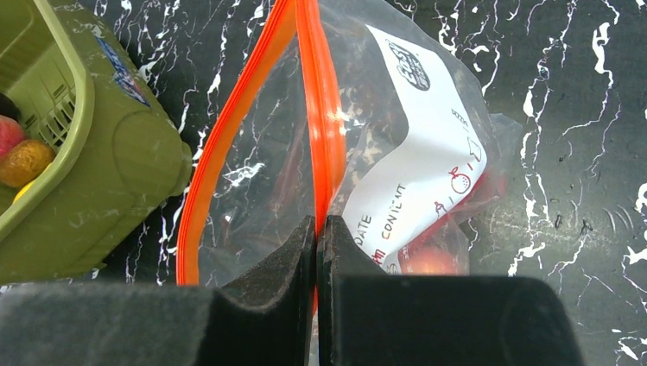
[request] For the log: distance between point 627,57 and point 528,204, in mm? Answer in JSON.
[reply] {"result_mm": 164}
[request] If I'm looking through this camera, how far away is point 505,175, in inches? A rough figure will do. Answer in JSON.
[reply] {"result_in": 14}
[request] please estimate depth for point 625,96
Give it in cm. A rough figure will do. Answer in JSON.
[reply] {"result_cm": 32}
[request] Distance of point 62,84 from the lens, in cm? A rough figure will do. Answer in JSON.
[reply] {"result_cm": 56}
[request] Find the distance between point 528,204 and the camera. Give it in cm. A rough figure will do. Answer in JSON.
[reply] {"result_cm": 33}
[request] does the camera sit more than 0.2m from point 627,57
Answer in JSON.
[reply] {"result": true}
